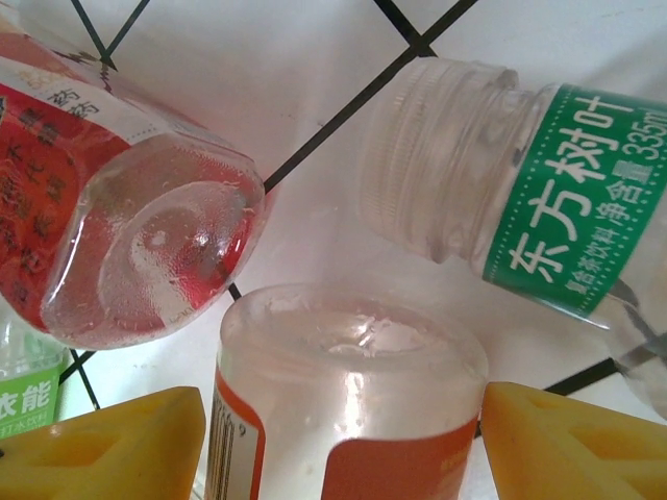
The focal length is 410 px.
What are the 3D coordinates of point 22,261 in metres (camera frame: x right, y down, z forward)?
(-0.073, 0.002, 0.095)

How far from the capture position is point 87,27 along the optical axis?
0.603 feet

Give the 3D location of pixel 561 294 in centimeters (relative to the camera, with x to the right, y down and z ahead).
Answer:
(3.6, 0.6, 6.5)

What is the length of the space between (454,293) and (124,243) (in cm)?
8.7

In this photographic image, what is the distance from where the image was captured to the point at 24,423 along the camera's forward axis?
178mm

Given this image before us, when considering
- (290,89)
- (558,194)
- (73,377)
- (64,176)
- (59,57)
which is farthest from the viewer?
(73,377)

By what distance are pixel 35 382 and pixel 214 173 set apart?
144 millimetres

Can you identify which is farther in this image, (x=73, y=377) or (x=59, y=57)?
(x=73, y=377)

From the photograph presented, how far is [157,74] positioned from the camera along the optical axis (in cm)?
16.5

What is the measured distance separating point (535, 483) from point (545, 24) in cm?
10.6

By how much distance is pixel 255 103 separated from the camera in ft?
0.47

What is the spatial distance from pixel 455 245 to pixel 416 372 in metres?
0.03

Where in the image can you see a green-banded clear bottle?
(542, 208)

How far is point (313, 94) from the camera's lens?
0.441ft

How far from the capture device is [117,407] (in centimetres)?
7.8

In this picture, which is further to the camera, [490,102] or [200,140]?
[200,140]

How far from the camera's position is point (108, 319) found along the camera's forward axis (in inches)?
4.19

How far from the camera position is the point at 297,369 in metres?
0.08

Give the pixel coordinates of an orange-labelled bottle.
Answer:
[354,396]
